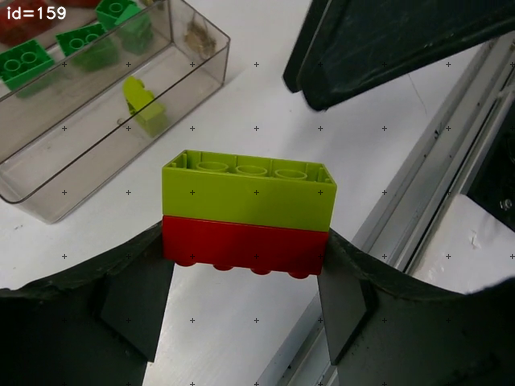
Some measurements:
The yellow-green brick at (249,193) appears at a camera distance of 0.116 m.
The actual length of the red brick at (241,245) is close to 0.063 m.
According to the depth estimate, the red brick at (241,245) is 0.122 m from the camera.
